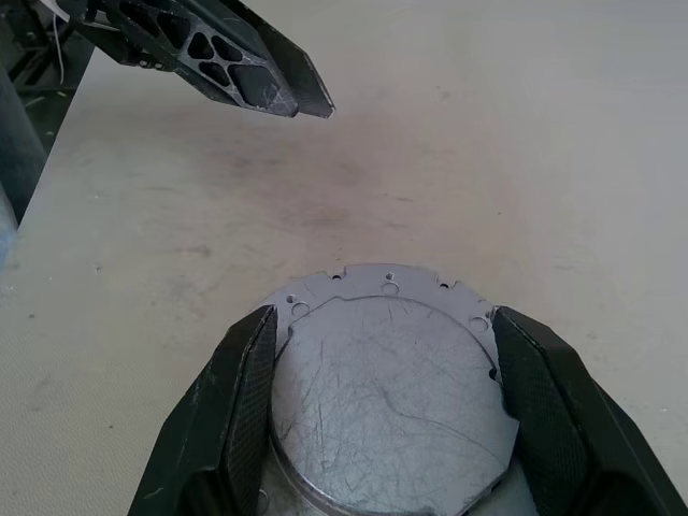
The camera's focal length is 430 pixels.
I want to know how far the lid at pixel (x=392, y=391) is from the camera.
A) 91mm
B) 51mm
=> A) 91mm
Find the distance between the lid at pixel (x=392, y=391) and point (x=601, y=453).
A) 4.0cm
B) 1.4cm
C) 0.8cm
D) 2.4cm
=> A) 4.0cm
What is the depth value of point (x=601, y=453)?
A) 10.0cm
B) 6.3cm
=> B) 6.3cm
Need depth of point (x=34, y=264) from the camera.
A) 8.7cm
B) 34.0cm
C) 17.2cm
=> C) 17.2cm
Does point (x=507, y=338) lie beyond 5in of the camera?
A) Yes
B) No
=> B) No
